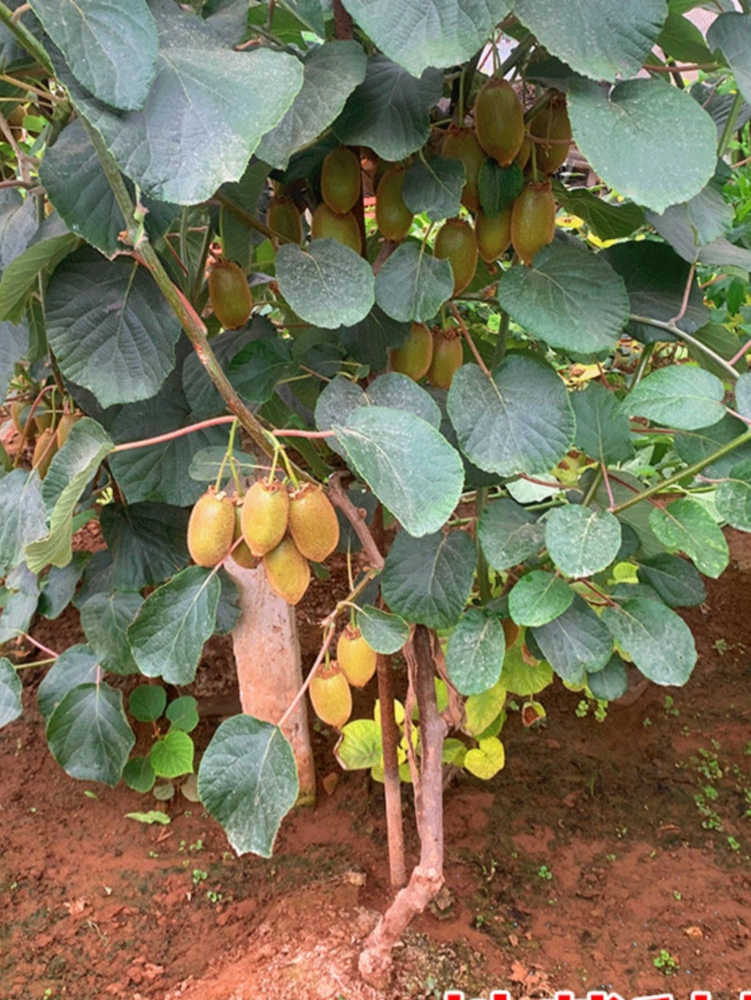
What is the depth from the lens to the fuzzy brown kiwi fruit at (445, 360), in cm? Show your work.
Edges: (451, 329), (442, 390)
Physical size parallel to the image plane ~ 6.4 cm
Size in the image = sqrt((451 - 442)**2 + (390 - 329)**2) = 62 px
Focal length ~ 800 px
Distance from the camera = focal length * physical size / size in the image = 800 * 6.4 / 62 = 82.6 cm
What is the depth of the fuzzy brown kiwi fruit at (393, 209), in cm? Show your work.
Edges: (385, 171), (399, 242)
Physical size parallel to the image plane ~ 6.7 cm
Size in the image = sqrt((399 - 385)**2 + (242 - 171)**2) = 72 px
Distance from the camera = focal length * physical size / size in the image = 800 * 6.7 / 72 = 74.4 cm
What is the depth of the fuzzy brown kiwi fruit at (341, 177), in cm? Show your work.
Edges: (341, 146), (341, 215)
Physical size parallel to the image plane ~ 6.2 cm
Size in the image = 215 - 146 = 69 px
Distance from the camera = focal length * physical size / size in the image = 800 * 6.2 / 69 = 71.9 cm
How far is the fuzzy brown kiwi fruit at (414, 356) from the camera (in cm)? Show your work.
Edges: (415, 323), (415, 381)
Physical size parallel to the image plane ~ 5.7 cm
Size in the image = 381 - 323 = 58 px
Distance from the camera = focal length * physical size / size in the image = 800 * 5.7 / 58 = 78.6 cm
